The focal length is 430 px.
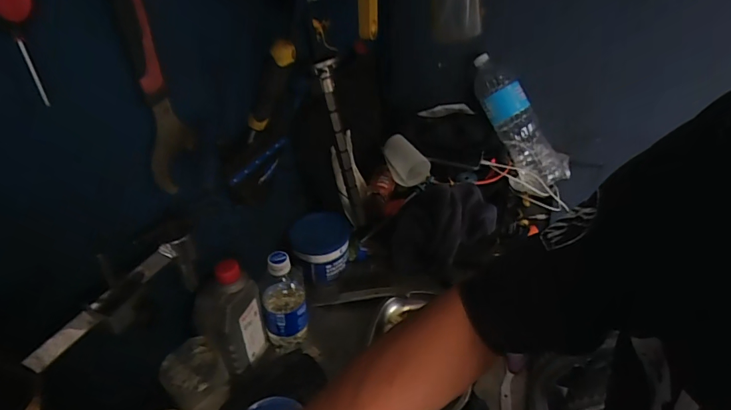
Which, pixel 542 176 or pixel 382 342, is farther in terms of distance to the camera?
pixel 542 176

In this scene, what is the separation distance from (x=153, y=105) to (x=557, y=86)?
773mm

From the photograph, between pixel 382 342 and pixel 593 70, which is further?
pixel 593 70

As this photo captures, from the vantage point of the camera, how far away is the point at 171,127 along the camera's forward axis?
0.458 m

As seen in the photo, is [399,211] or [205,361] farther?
[399,211]

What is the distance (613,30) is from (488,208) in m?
0.484

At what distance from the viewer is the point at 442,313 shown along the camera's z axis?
14.88 inches

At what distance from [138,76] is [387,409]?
1.241ft

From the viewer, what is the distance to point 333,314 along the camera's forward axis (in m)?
0.710

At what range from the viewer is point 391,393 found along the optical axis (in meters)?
0.345

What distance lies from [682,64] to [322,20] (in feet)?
2.655

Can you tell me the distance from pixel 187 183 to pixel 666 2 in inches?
39.95

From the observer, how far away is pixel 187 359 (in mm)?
558

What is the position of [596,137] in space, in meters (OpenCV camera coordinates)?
(0.499, -0.146, 0.931)

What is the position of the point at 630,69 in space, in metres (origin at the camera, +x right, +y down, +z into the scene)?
(0.580, -0.297, 0.943)

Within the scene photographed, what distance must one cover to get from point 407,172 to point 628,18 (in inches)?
22.07

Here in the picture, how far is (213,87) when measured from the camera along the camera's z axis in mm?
505

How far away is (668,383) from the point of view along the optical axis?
0.743 feet

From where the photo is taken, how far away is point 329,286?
2.409 feet

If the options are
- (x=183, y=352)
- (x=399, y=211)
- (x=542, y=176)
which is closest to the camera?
(x=183, y=352)

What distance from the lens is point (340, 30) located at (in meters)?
0.772

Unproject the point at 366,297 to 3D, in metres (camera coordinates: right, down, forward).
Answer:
(0.002, 0.152, 0.708)

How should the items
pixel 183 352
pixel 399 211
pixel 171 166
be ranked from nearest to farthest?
1. pixel 171 166
2. pixel 183 352
3. pixel 399 211
